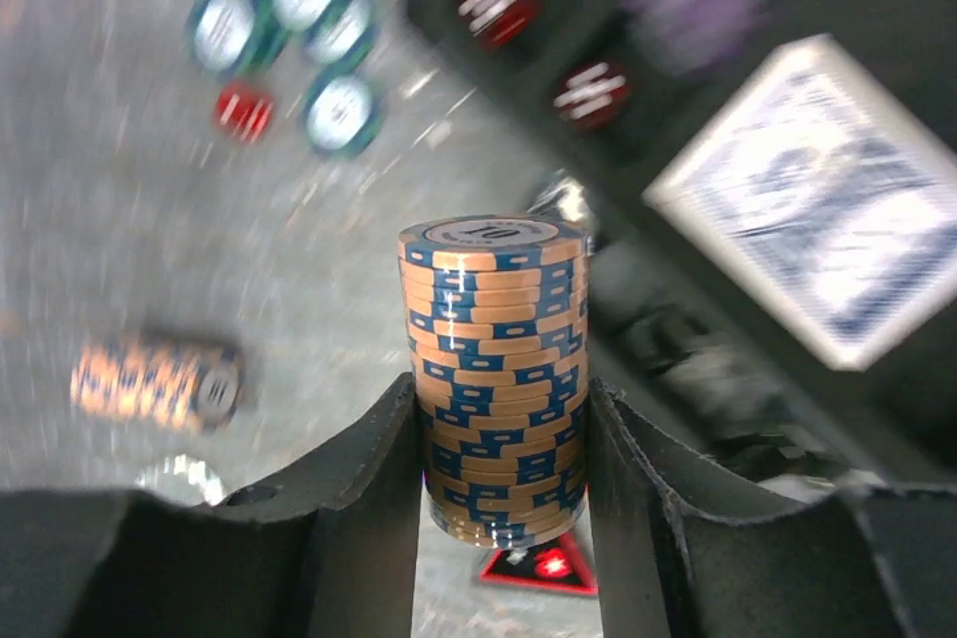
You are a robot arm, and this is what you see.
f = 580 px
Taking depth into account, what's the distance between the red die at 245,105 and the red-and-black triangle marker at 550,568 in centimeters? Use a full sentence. Measured in 3D, the distance from the red die at 245,105 to the red-and-black triangle marker at 550,568 is 27.3 centimeters.
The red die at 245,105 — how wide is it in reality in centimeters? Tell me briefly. Width-wise, the red die at 245,105 comes in at 2.8 centimeters.
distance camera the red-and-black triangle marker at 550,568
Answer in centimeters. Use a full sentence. Measured from the camera, the red-and-black triangle marker at 550,568 is 28.1 centimeters away.
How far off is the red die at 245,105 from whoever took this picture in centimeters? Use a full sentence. The red die at 245,105 lies at roughly 28.2 centimeters from the camera.
